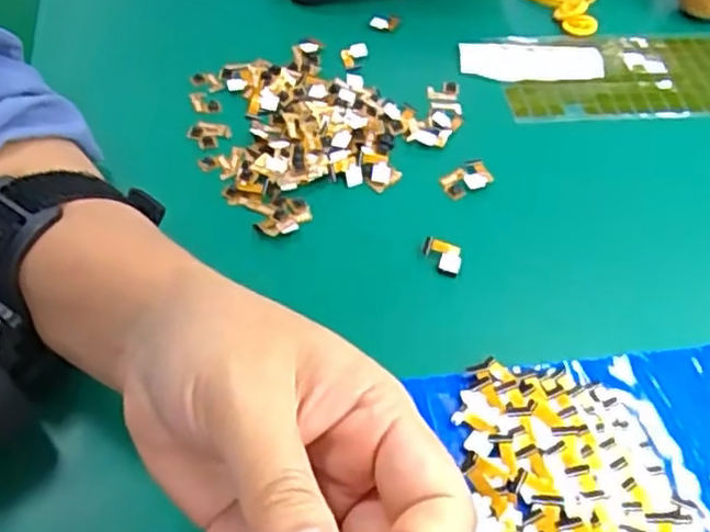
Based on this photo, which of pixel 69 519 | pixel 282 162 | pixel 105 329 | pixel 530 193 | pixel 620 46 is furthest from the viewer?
pixel 620 46

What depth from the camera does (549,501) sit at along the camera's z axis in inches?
10.89

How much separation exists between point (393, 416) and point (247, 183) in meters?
0.183

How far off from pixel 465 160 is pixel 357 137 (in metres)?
0.057

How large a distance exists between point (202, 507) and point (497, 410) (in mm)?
129

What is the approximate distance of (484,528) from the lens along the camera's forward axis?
0.268 meters

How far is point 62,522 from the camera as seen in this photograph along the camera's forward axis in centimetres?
25.1

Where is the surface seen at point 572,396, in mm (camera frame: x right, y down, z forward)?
(84, 50, 302)

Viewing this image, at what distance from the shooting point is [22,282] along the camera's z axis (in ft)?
0.787

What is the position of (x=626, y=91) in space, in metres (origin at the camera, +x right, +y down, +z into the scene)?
(0.153, -0.101, 0.431)

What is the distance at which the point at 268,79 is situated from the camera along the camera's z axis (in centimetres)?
39.7

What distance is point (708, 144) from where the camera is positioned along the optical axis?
0.410 meters

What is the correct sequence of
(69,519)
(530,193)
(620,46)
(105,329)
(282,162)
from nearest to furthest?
(105,329) → (69,519) → (282,162) → (530,193) → (620,46)

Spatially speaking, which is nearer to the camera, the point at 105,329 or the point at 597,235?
the point at 105,329

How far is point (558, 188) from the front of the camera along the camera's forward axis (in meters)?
0.402

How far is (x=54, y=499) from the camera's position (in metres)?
0.254

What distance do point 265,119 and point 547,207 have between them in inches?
6.18

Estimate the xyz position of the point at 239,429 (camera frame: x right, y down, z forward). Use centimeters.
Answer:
(-2.8, 3.9, 17.6)

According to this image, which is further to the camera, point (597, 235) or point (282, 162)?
point (597, 235)

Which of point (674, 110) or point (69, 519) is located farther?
point (674, 110)

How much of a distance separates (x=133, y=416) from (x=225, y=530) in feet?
0.141

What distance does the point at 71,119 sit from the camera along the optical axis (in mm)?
297
